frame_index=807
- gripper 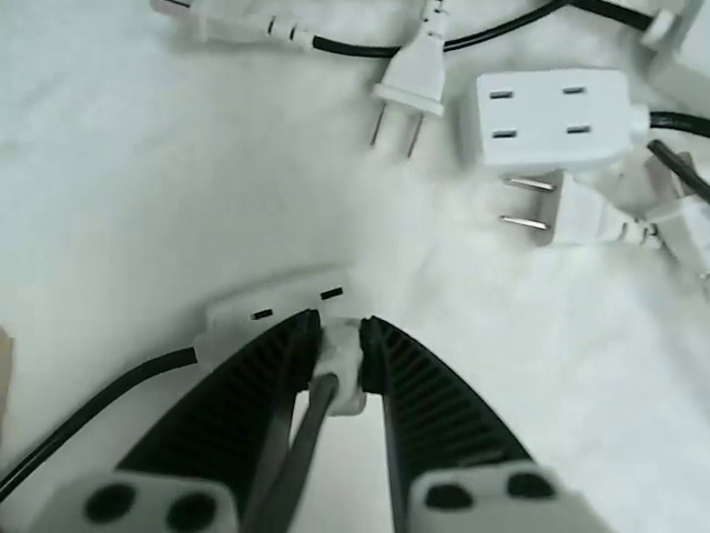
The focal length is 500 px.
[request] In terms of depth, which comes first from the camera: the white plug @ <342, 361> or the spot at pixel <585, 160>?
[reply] the white plug @ <342, 361>
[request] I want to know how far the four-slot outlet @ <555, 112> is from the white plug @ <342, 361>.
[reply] 9.5 cm
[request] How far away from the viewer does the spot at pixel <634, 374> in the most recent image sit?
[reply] 15.9 cm
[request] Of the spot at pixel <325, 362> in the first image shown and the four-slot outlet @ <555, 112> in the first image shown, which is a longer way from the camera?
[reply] the four-slot outlet @ <555, 112> in the first image shown
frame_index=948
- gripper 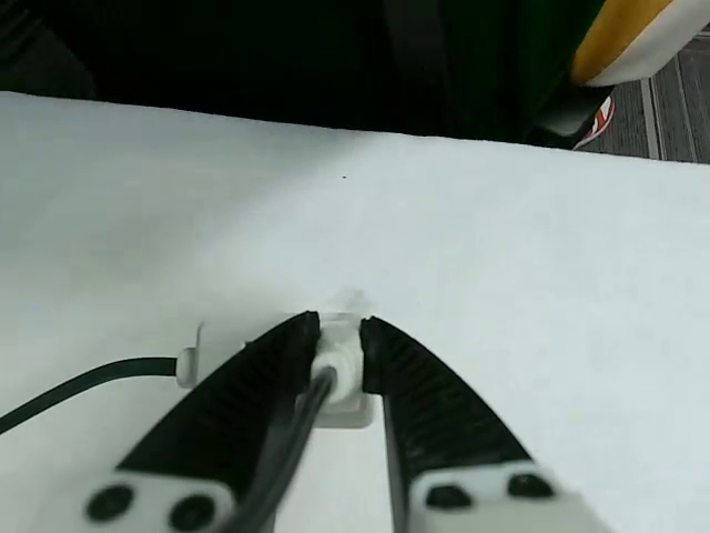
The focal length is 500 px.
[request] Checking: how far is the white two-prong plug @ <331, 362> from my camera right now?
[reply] 12.1 cm
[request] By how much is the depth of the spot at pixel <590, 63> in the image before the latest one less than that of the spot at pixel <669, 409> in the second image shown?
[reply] 4.4 cm
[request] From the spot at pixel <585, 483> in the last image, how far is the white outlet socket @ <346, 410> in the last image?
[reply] 13.1 cm
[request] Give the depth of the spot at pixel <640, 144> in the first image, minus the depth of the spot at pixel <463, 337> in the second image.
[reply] -7.5 cm
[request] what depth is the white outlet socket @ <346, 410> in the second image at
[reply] 12.5 cm
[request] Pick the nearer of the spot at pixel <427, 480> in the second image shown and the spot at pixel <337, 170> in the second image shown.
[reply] the spot at pixel <427, 480> in the second image shown
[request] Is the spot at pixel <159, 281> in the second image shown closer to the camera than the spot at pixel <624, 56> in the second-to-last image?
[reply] no
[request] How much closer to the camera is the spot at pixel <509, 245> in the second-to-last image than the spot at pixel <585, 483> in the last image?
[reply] 3.7 cm
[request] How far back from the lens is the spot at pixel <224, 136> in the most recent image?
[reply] 33.0 cm
